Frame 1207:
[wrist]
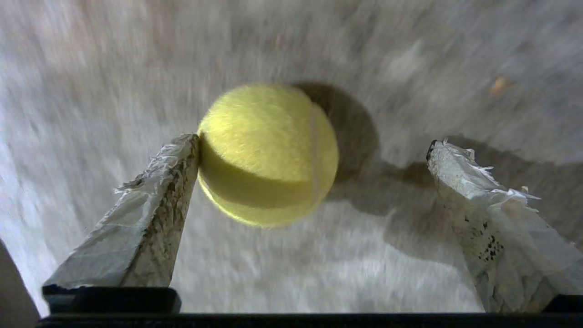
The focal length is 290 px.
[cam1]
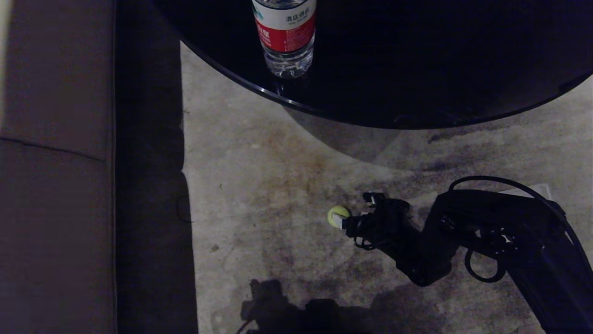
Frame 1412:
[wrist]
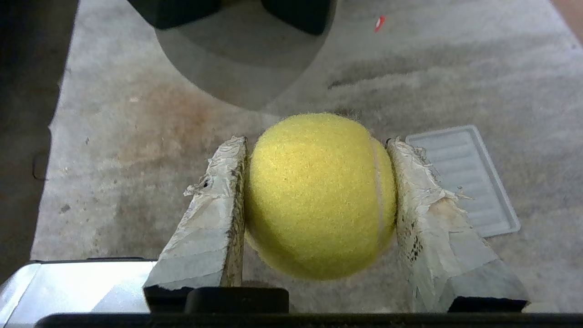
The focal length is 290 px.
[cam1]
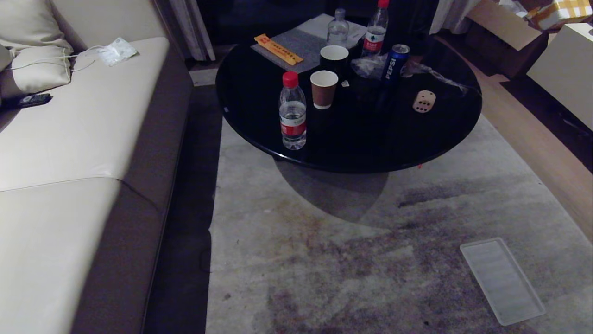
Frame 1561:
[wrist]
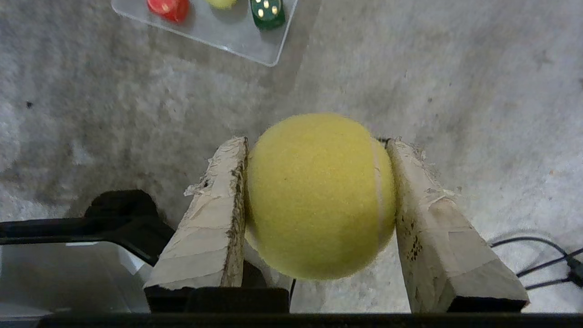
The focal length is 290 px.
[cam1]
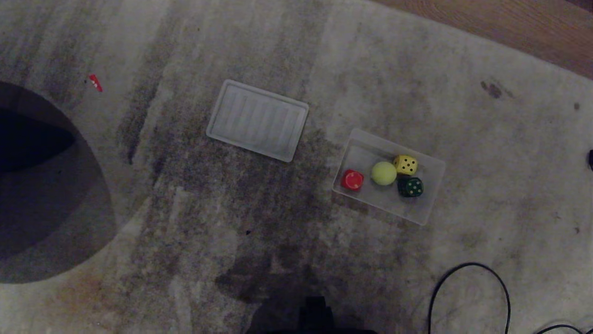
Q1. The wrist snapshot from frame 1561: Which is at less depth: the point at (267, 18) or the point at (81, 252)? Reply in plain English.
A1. The point at (81, 252) sits closer.

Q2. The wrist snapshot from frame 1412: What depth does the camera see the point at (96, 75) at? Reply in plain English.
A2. Its depth is about 916mm.

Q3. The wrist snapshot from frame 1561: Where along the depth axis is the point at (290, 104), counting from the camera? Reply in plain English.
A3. Around 532mm.

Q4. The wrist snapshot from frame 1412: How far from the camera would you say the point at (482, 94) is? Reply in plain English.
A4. About 770mm.

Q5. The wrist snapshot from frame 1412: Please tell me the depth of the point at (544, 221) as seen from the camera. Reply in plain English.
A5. Looks like 645mm.

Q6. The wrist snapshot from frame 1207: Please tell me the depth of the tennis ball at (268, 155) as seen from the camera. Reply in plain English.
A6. Estimated at 115mm.

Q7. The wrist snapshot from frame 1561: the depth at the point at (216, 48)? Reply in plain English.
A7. About 522mm from the camera.

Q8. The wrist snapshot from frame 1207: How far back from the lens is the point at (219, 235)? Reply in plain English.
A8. Estimated at 221mm.

